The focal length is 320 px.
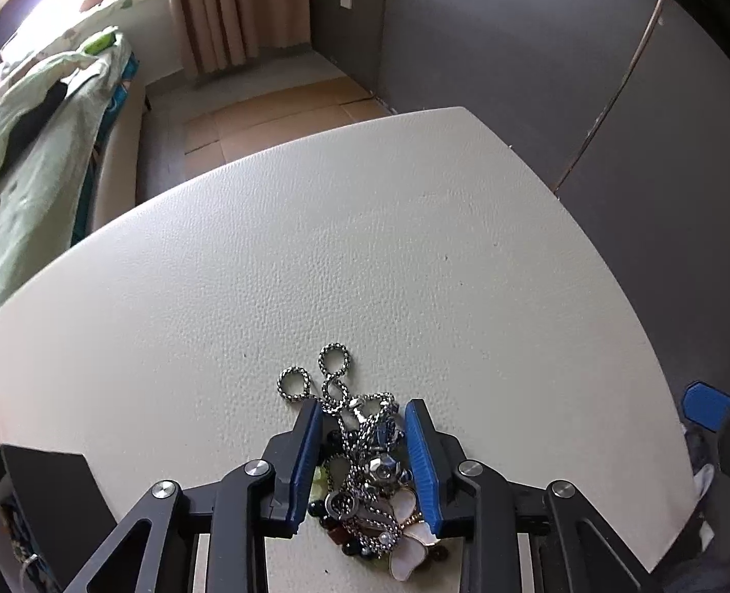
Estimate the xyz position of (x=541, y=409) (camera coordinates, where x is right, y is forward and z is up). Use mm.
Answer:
(83, 123, -51)

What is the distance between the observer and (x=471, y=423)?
0.397ft

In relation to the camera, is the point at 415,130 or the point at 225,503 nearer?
the point at 225,503

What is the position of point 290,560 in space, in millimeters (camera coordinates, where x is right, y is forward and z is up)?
(-30, 92, -105)

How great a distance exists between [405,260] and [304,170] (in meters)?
0.086

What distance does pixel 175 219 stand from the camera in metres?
0.162

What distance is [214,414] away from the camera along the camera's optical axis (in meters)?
0.118

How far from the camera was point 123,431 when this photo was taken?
0.109 meters

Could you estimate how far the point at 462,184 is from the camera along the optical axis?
17.9 cm

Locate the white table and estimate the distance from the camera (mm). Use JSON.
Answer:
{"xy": [308, 279], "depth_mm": 147}

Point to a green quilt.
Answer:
(15, 139)

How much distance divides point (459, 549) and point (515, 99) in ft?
2.292

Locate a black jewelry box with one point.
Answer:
[45, 488]

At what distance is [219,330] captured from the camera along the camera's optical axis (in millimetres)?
134

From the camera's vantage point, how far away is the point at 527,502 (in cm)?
6.1

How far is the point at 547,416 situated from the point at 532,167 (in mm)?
596

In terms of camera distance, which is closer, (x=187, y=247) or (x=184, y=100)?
(x=187, y=247)

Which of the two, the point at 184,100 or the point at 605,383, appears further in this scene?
the point at 184,100

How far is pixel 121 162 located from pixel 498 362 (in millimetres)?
878

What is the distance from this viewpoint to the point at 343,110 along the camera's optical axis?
940 millimetres
